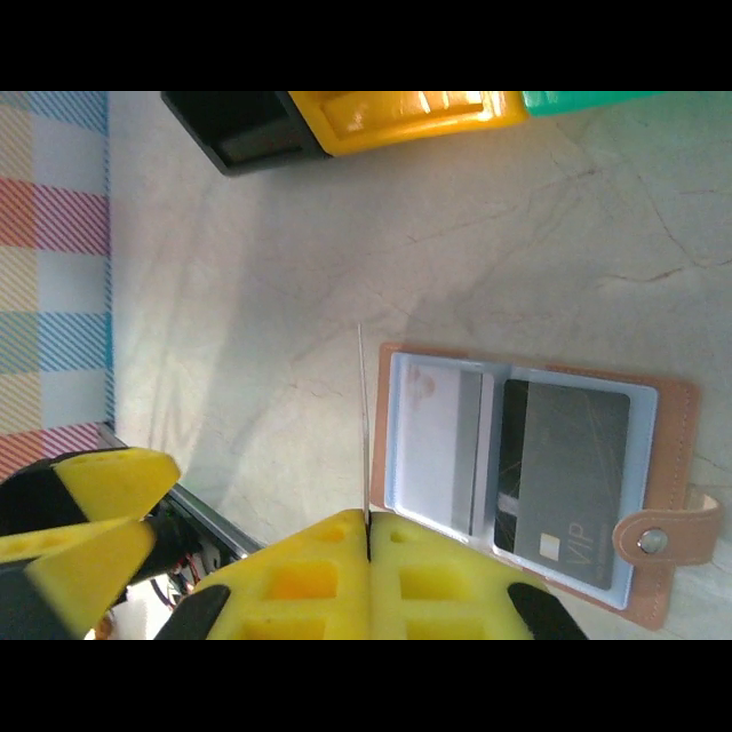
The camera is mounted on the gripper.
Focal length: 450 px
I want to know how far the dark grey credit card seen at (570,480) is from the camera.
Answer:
20 cm or so.
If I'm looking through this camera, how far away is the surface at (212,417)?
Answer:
The depth is 45 cm.
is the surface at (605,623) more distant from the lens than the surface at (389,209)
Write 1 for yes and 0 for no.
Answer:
0
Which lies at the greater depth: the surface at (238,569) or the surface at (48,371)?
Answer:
It's the surface at (48,371).
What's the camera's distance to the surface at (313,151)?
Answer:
26 cm.
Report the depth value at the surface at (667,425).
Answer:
17 cm or so.
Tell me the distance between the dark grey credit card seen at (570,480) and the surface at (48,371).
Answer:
About 72 cm, straight-line.
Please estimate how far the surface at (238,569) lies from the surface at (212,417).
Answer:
Straight line: 40 cm.
